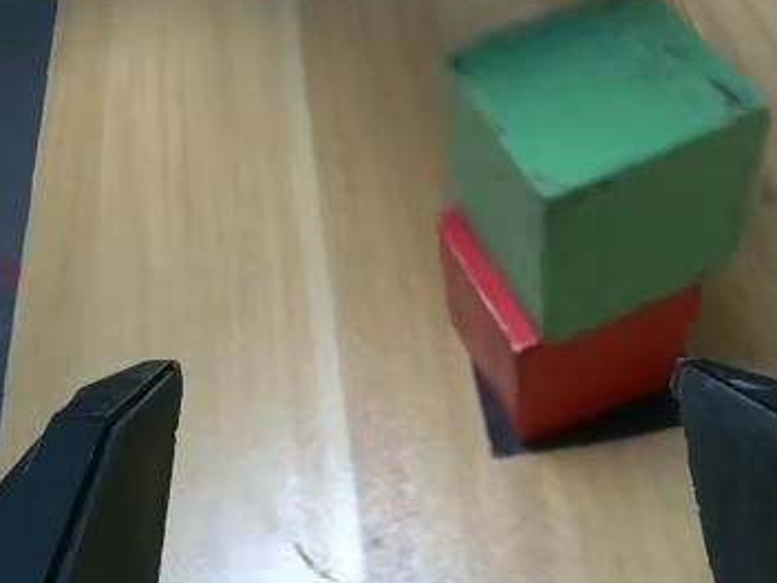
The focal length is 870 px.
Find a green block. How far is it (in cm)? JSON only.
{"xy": [605, 131], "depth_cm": 13.9}
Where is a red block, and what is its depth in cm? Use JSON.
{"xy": [557, 385], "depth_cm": 17.8}
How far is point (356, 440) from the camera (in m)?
0.201
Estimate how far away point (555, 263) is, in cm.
14.7
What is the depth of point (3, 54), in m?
1.839
